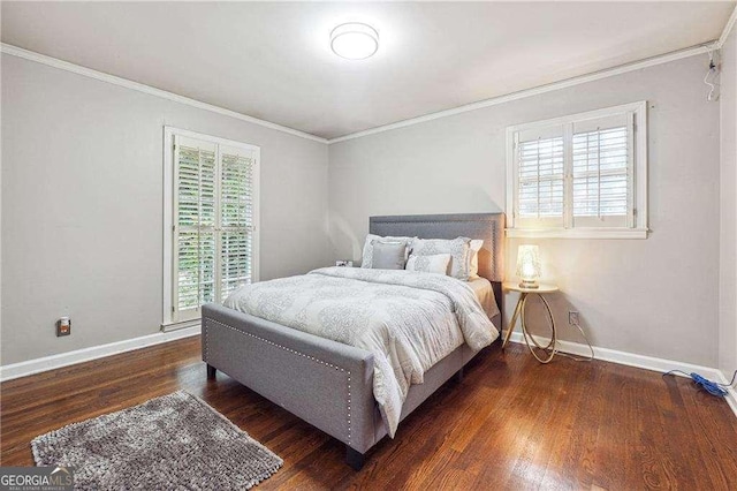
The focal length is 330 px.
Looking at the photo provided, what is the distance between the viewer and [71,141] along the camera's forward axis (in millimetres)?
2846

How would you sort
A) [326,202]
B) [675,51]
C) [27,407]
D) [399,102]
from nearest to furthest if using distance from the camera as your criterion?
1. [27,407]
2. [675,51]
3. [399,102]
4. [326,202]

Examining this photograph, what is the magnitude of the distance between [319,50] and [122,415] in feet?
9.34

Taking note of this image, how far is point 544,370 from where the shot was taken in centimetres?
278

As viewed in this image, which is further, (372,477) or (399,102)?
(399,102)

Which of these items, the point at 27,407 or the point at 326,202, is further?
the point at 326,202

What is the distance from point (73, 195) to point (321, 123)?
275 cm

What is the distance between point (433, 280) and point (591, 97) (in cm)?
225

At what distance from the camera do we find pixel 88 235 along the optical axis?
2.94m

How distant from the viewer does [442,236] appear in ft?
12.6

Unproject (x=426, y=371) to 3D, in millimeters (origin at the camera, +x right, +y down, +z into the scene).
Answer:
(357, 774, 2047)

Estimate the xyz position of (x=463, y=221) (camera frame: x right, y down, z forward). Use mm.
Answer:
(1046, -260, 3672)

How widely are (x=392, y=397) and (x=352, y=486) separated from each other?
0.42 m

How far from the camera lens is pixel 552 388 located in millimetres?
2447

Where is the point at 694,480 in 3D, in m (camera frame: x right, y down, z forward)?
(1.51, 1.08, 1.54)

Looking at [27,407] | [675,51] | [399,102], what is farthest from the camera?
[399,102]

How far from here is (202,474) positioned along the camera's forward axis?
155 centimetres

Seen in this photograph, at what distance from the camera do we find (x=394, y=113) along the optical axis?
4.04 m

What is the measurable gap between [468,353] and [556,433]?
801mm

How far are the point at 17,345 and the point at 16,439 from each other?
1182 mm

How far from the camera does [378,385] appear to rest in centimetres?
160

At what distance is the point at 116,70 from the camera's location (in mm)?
2951

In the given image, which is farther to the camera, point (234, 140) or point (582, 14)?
point (234, 140)
